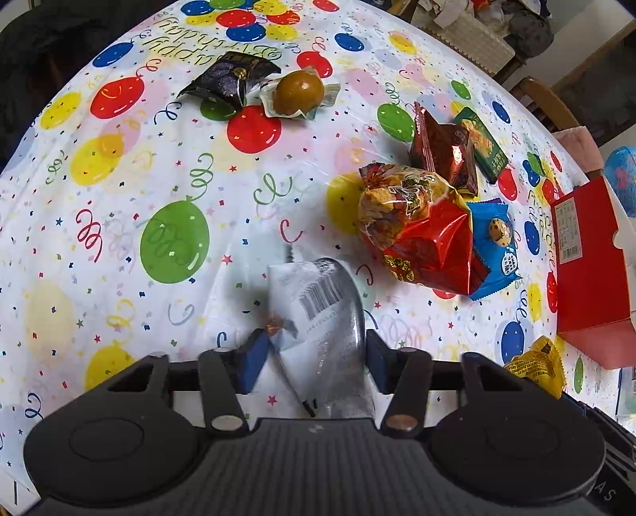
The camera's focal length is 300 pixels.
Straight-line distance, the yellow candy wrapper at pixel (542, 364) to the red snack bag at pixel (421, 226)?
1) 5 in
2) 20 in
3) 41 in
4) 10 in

1

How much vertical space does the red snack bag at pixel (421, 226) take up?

3 in

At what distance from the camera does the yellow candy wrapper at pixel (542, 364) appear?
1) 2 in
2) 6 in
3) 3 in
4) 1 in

2

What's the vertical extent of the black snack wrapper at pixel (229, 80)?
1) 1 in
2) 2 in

1

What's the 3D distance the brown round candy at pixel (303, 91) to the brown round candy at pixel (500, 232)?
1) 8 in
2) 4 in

1

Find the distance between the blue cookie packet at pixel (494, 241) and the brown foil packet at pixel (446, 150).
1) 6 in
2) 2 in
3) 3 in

3

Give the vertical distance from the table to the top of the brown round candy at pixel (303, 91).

1 in

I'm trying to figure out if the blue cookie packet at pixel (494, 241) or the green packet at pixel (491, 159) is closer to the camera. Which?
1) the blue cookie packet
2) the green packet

1

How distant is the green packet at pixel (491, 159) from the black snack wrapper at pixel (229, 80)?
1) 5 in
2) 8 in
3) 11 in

3

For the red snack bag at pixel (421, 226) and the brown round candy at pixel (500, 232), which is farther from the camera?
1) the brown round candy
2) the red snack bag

1

